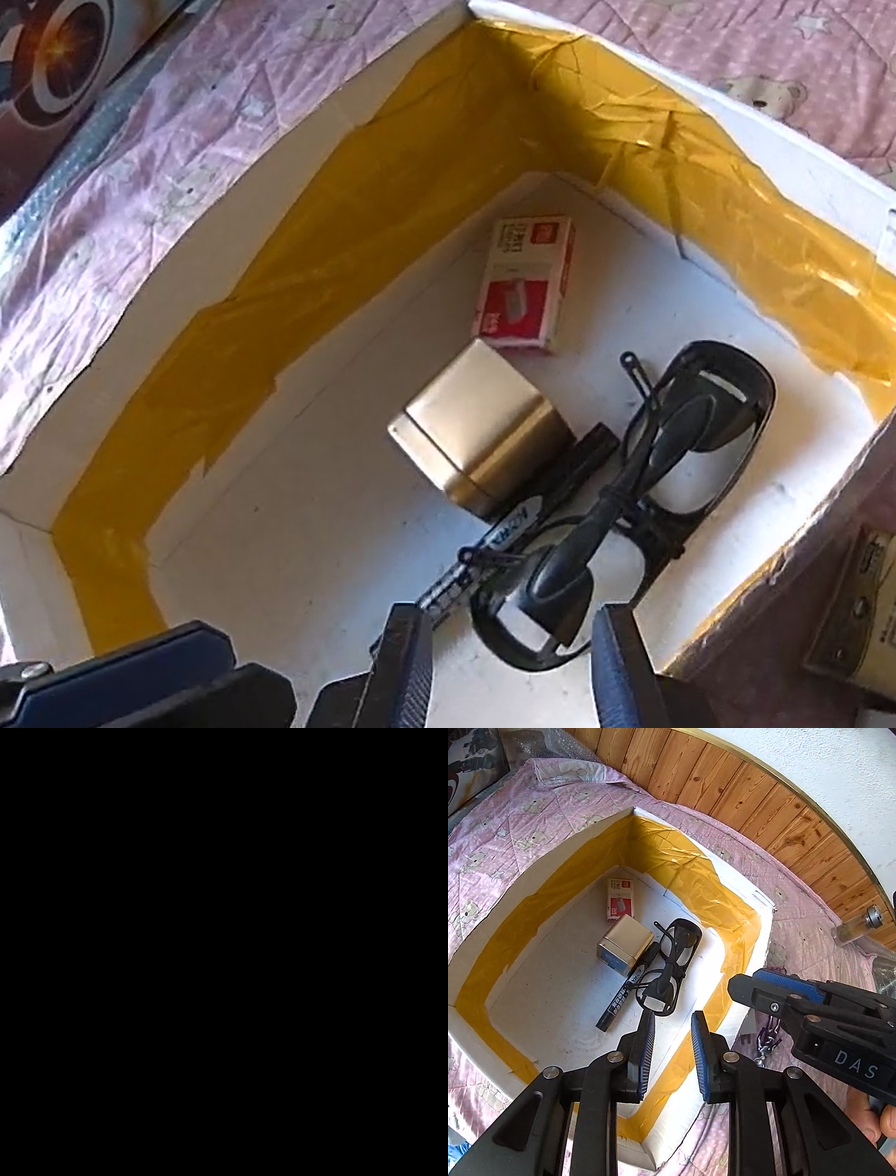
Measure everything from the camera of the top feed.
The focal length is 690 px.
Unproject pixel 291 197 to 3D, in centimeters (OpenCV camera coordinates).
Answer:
(-6.6, -7.0, 27.8)

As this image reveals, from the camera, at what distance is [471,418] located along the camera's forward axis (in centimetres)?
25.5

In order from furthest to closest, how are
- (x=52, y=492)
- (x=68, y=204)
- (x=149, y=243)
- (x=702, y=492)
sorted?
(x=68, y=204), (x=149, y=243), (x=52, y=492), (x=702, y=492)

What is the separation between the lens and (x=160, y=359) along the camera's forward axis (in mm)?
282

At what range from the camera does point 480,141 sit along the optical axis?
313mm

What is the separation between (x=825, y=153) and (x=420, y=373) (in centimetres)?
21.3

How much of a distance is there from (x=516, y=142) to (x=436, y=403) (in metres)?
0.143

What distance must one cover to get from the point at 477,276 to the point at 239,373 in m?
0.124

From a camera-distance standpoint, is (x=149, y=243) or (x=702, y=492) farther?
(x=149, y=243)

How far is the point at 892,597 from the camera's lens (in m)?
0.186

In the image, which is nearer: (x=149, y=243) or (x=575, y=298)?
(x=575, y=298)

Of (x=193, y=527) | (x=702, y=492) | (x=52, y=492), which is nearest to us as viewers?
(x=702, y=492)

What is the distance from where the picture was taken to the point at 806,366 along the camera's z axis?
256 millimetres

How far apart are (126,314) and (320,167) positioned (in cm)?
9.9

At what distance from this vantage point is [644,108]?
0.224 m

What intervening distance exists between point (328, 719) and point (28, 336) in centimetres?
55.3

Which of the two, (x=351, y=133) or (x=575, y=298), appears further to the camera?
(x=575, y=298)

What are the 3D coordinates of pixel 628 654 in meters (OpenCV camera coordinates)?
(0.028, 0.045, 0.098)

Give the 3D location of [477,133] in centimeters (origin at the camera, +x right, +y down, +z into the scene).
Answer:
(1.2, -10.8, 30.9)

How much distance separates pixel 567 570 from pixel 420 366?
0.442 feet

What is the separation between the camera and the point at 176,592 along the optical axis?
0.328 meters

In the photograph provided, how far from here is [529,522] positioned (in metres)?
0.263

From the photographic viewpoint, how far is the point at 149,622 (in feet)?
0.967
